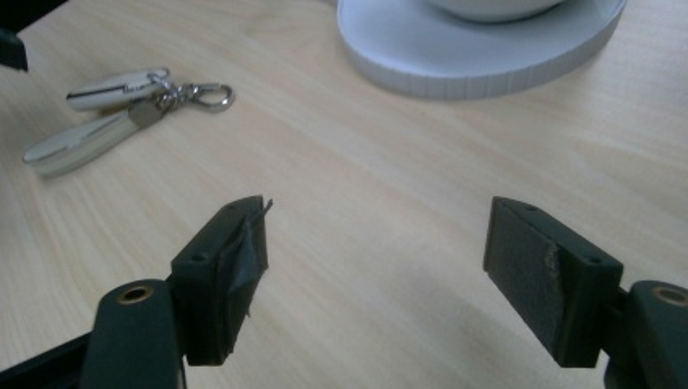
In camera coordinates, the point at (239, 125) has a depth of 0.223 meters.
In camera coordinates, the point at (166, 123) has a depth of 0.240 meters.
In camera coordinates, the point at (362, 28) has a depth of 0.224 meters.
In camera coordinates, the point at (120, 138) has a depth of 0.239 meters.
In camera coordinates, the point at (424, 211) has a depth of 0.164 meters.
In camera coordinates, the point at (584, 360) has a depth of 0.071 meters.
